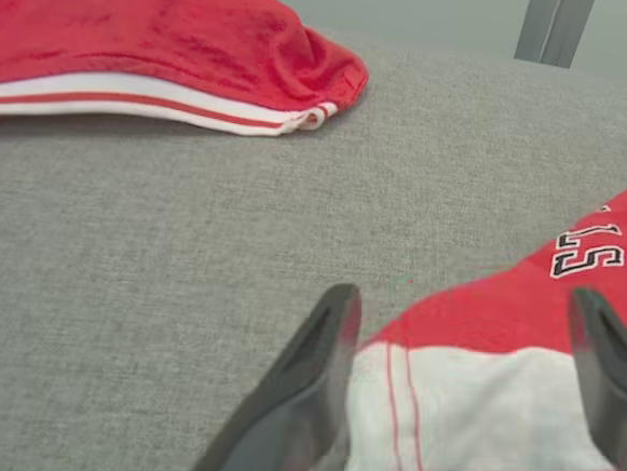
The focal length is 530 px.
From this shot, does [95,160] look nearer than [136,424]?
No

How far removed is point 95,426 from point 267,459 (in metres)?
0.095

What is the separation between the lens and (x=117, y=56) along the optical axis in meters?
0.229

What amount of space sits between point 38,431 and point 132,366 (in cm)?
2.6

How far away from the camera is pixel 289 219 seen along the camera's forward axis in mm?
203

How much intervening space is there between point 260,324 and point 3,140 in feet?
0.451

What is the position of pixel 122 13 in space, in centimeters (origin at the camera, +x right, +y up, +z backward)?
(-7.2, 8.7, -23.5)

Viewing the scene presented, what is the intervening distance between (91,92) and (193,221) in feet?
0.228

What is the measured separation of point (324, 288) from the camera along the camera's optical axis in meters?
0.180

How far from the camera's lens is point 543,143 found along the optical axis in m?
0.251

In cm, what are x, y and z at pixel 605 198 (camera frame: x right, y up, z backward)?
(13.2, 1.9, -21.9)

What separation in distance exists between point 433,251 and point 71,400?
119mm

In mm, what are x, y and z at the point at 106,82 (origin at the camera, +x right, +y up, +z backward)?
(-76, 58, -230)

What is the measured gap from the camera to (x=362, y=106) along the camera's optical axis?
0.267 meters

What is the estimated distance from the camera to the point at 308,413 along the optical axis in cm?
7.8

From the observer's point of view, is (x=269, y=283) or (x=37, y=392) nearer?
(x=37, y=392)

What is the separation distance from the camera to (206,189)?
0.707 feet

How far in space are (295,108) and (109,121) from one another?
0.076 meters

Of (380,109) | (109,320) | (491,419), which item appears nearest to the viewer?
(491,419)

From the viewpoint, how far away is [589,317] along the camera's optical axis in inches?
3.30

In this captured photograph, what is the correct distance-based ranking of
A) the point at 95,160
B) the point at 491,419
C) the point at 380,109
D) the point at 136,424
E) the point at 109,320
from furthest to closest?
the point at 380,109 > the point at 95,160 > the point at 109,320 > the point at 136,424 > the point at 491,419

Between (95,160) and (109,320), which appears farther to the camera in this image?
(95,160)

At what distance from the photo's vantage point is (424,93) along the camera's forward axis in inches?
11.28
